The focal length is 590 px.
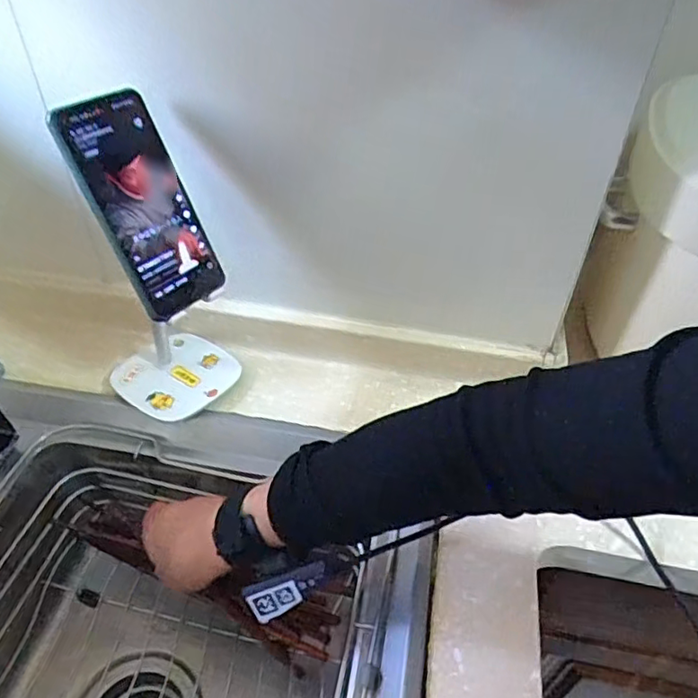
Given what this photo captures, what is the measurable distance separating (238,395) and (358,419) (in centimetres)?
11.9

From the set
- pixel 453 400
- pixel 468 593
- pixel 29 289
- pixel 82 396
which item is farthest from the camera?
pixel 29 289

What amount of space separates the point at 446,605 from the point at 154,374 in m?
0.34

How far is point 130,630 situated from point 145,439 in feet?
0.62

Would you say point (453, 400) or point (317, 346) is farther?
point (317, 346)

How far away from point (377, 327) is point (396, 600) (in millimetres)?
246

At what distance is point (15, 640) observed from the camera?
50.5 cm

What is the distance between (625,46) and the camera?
0.42 m

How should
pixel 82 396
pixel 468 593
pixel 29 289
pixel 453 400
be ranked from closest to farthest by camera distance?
1. pixel 453 400
2. pixel 468 593
3. pixel 82 396
4. pixel 29 289

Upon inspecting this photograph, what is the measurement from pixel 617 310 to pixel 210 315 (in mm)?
391

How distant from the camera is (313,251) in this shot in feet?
1.95

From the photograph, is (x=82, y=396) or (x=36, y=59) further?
(x=82, y=396)

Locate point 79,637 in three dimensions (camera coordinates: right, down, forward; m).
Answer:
(-0.252, 0.269, 0.544)

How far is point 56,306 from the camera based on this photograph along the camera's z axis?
2.061ft

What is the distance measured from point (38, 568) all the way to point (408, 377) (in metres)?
0.39

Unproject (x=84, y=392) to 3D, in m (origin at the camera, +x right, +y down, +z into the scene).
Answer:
(-0.257, 0.042, 0.564)

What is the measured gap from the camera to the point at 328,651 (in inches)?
19.53

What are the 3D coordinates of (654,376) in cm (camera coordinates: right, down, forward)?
(13.9, 1.3, 27.0)

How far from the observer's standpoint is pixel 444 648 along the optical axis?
408 millimetres

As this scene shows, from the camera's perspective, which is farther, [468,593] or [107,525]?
[107,525]

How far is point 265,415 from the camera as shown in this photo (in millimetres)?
549

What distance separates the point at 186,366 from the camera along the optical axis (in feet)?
1.90

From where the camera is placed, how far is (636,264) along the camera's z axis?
511 mm
